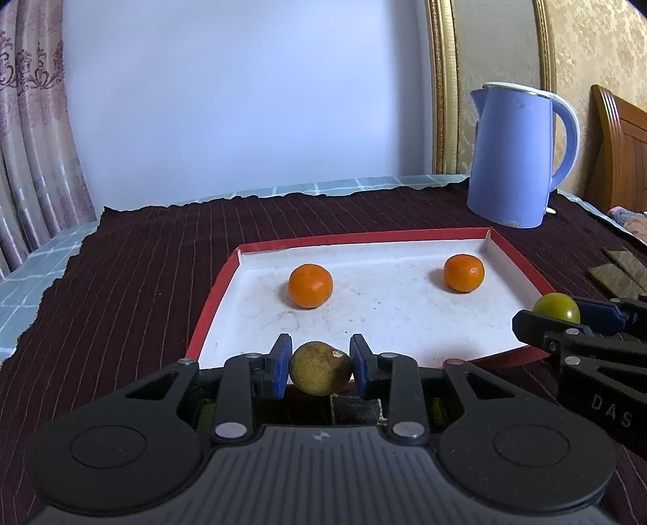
In camera coordinates, pixel (258, 43) has a depth of 0.668 m.
Of pixel (197, 253) and pixel (543, 316), the camera is closer to pixel (543, 316).
The range from the camera to pixel (350, 405) is 0.164 m.
Pixel (537, 113) appears at a camera distance of 0.332 m.
